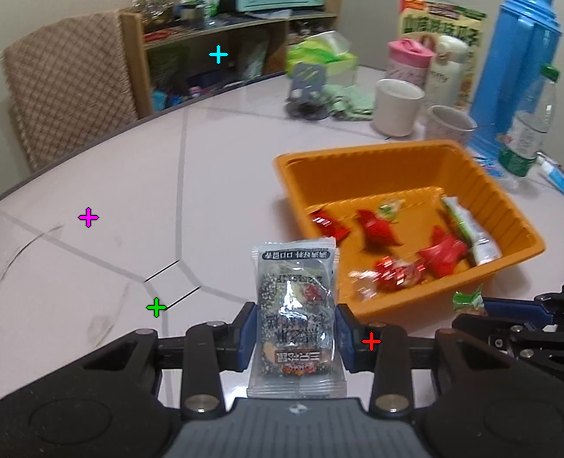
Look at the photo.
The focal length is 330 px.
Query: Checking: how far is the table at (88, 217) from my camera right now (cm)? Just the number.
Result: 39.2
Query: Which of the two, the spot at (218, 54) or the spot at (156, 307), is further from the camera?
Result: spot at (218, 54)
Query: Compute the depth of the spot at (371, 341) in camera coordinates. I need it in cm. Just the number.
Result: 9.6
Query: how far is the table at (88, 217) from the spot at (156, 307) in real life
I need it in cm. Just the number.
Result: 18.8
